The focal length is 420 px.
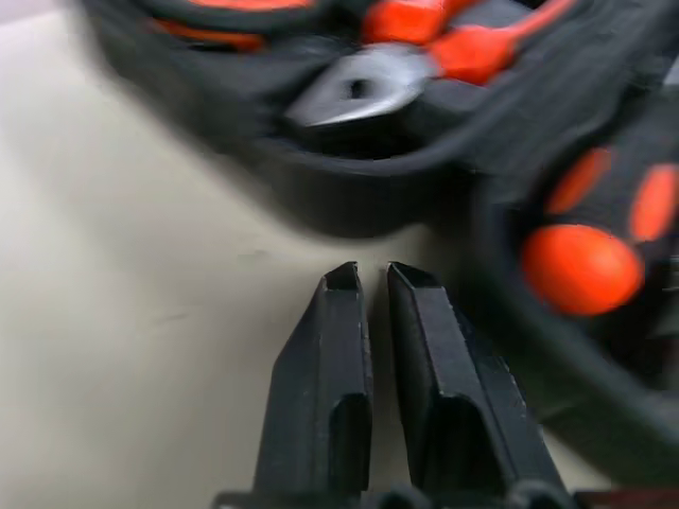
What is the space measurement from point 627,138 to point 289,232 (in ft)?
0.287

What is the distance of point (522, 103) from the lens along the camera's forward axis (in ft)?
0.326

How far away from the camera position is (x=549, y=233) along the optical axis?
0.289 feet

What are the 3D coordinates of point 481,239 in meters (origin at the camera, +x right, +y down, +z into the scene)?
(0.028, -0.003, 0.083)

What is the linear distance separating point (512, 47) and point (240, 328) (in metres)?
0.101

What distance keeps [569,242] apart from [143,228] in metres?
0.097

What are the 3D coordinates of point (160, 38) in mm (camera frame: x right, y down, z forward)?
(-43, -52, 100)

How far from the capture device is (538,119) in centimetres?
9.8

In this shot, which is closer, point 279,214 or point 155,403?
point 155,403

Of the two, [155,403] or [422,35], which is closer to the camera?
[155,403]

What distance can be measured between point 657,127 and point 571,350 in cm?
7.1

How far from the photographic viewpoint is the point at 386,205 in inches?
3.67

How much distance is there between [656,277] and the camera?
88mm

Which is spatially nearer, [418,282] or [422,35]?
[418,282]

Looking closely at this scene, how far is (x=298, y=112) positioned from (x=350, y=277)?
41 millimetres

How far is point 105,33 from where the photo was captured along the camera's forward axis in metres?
0.108

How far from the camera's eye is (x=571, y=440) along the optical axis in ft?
0.275

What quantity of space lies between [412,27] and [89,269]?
4.13 inches

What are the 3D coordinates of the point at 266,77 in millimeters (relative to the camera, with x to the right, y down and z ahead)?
(-17, -43, 100)

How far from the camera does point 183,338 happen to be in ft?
0.300

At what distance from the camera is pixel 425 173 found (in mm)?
88
